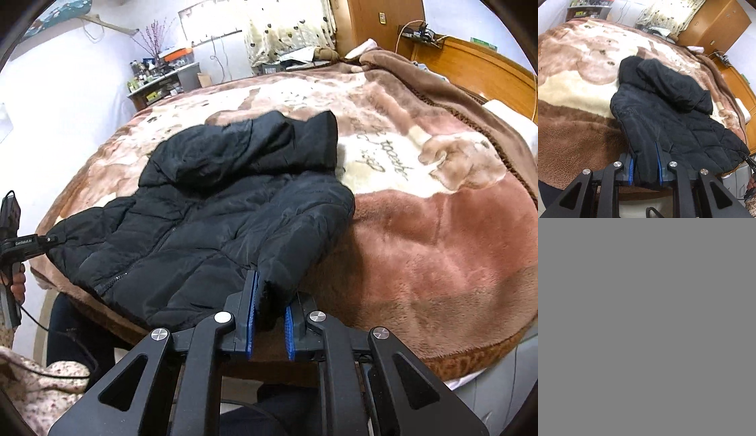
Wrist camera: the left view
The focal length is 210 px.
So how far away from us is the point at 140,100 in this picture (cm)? about 166.4 cm
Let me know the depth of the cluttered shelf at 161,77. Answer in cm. about 143.3 cm
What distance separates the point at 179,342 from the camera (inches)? about 2.6 in
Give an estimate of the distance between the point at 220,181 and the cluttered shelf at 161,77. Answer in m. about 1.998 m
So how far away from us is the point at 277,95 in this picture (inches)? about 30.0 in
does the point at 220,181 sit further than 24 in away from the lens no
